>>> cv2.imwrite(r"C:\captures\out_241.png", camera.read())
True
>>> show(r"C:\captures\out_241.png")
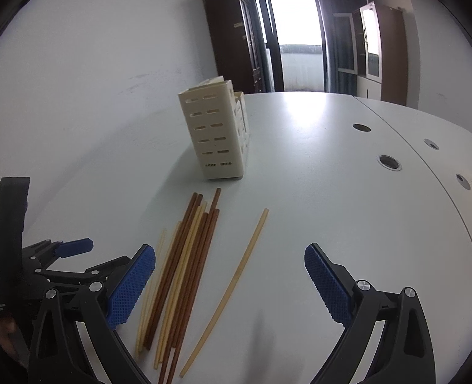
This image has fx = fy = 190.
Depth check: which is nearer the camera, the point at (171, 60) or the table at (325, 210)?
table at (325, 210)
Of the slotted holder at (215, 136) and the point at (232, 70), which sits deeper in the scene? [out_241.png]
point at (232, 70)
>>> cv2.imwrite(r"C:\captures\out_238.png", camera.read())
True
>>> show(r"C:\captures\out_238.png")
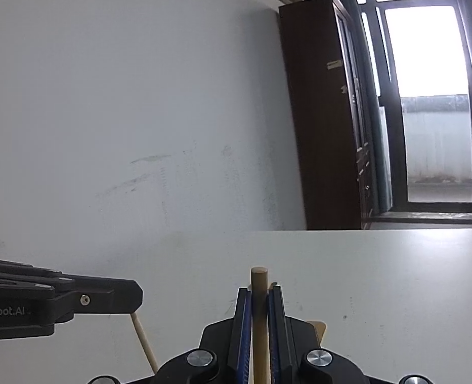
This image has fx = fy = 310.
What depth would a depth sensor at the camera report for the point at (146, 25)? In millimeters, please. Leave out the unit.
924
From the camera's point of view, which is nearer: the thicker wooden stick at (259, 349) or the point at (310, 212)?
thicker wooden stick at (259, 349)
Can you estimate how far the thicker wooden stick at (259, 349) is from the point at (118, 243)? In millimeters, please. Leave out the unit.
803
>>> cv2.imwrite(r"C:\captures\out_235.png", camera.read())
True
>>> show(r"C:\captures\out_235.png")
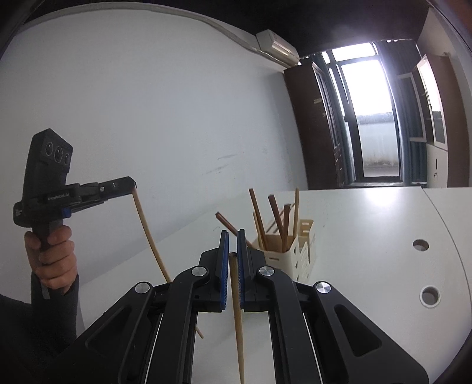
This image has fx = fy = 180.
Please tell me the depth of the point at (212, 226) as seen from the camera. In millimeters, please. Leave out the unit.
726
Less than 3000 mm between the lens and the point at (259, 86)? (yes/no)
Yes
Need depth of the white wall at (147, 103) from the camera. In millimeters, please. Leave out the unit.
709
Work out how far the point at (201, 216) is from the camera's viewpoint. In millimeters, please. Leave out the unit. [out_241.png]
239
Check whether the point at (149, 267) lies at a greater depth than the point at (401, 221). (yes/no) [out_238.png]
No
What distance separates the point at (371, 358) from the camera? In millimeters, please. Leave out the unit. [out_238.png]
300
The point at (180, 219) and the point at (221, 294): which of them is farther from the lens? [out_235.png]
point at (180, 219)
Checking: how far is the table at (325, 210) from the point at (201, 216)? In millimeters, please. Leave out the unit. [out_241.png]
162
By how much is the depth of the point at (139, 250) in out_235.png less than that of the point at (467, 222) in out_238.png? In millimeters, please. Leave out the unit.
1299
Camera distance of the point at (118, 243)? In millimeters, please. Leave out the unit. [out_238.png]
831
